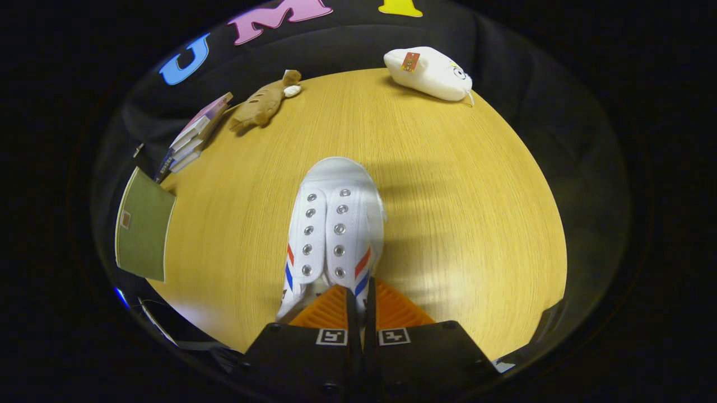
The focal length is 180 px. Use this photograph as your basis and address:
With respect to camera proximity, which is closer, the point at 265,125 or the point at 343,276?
the point at 343,276

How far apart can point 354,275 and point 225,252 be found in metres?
0.206

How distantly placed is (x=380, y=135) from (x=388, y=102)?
12.4 centimetres

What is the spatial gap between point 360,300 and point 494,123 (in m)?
0.377

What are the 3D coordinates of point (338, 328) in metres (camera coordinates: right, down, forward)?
(-0.013, 0.074, 0.078)

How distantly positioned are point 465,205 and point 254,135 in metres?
0.425

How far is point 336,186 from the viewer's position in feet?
0.535

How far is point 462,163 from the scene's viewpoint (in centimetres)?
20.8

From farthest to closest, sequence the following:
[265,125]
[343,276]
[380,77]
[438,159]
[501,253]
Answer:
[380,77] > [265,125] > [438,159] > [501,253] > [343,276]

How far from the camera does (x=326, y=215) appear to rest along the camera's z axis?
15.0 cm

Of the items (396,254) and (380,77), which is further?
(380,77)

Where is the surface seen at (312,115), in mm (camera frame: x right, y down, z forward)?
(-102, -215, 317)

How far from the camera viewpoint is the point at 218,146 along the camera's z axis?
36.0 cm

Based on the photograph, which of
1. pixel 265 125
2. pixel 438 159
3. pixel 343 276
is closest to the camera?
pixel 343 276

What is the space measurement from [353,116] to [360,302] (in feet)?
1.046

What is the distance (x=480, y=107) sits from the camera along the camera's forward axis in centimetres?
26.9

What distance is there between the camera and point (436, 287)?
0.484 ft

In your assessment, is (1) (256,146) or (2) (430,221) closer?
(2) (430,221)

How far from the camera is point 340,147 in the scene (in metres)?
0.253

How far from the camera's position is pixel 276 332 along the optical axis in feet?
0.200

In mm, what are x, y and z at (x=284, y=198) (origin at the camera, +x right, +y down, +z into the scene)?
(-103, -16, 226)

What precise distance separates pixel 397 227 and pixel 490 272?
0.114m

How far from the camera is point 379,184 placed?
211mm
